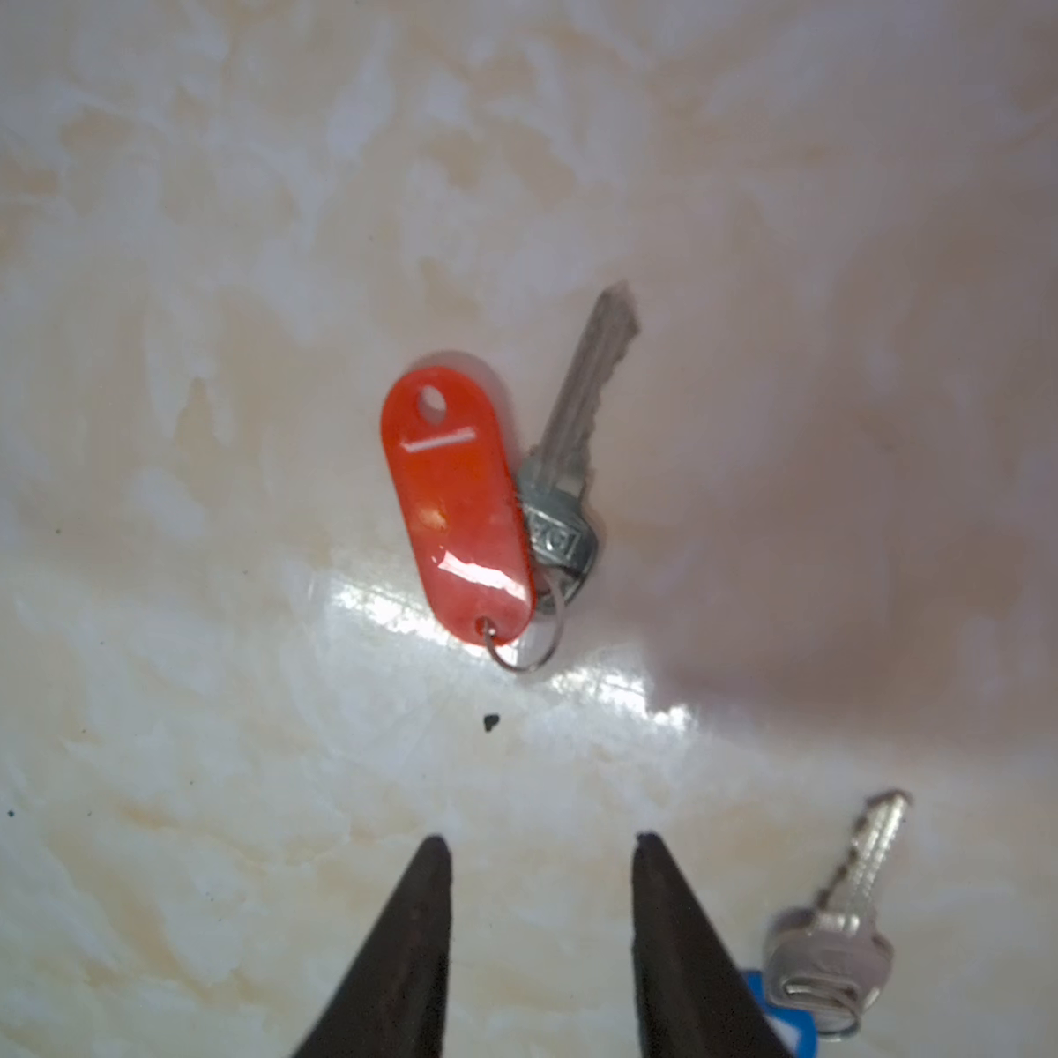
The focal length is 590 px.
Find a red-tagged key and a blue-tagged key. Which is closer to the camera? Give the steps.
Red-tagged key: at (440, 431), depth ≈ 10.3 cm
Blue-tagged key: at (793, 1023), depth ≈ 12.7 cm
Compare the depths: 10.3 < 12.7
Closer: red-tagged key
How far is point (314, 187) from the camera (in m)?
0.097
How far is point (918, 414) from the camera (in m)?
0.090
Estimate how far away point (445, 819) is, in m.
0.134
